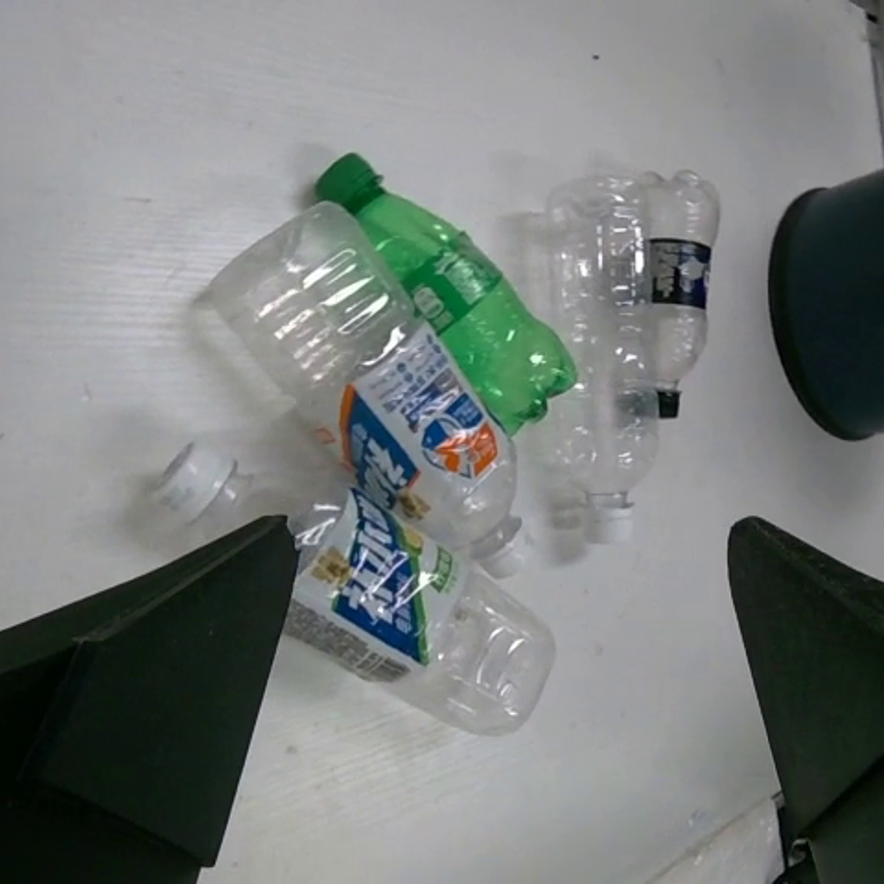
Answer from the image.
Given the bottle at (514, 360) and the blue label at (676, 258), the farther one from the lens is the blue label.
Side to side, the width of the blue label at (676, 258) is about 37 millimetres.
